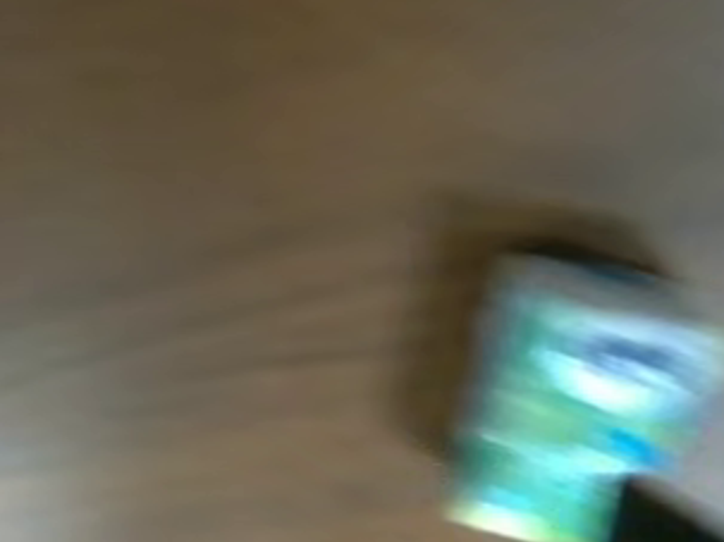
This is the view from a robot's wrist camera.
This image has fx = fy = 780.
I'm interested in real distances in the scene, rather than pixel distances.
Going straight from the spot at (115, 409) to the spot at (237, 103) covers 10.0 cm.
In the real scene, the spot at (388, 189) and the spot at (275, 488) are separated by 10.4 cm, point to point.
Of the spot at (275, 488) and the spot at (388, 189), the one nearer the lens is the spot at (388, 189).
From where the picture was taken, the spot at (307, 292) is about 21.3 cm away.
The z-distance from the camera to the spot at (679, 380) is 19.2 cm.
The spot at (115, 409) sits 22.5 cm from the camera.
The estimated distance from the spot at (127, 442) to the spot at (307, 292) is 7.5 cm.
